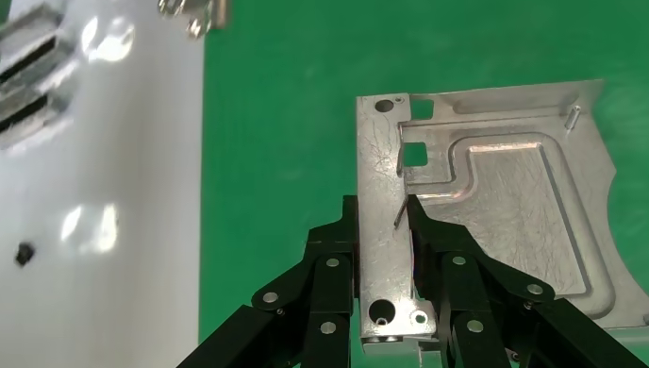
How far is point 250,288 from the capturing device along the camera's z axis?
0.244m

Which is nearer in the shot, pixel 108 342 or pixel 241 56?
pixel 241 56

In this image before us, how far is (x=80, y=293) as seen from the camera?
472mm

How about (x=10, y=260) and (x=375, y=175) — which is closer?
(x=375, y=175)

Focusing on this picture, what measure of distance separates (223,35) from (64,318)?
37.3 cm

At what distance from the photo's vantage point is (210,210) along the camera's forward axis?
0.896 feet

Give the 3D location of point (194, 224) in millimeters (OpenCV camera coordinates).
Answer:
(-132, 42, 430)

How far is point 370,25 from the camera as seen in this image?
0.275 m

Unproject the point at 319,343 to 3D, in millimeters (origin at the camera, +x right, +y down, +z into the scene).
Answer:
(-1, 36, 92)

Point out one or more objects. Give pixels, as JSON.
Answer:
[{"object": "plate", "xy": [510, 214]}]

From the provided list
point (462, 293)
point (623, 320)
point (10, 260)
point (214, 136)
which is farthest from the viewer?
point (10, 260)

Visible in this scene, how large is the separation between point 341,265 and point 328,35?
0.208 meters

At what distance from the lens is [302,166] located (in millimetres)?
259

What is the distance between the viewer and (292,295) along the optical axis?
10.9 cm

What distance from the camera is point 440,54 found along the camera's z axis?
9.74 inches

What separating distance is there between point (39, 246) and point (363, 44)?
47.7cm

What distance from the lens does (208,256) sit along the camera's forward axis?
262 millimetres

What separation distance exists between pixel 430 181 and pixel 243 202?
12.8 cm
